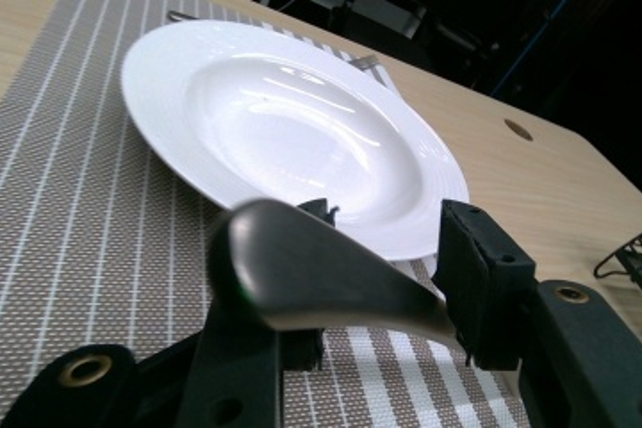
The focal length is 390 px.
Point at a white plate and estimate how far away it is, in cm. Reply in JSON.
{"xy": [264, 120], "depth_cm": 26.1}
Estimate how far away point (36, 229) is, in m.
0.147
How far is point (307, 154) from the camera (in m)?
0.258
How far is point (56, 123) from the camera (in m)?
0.186
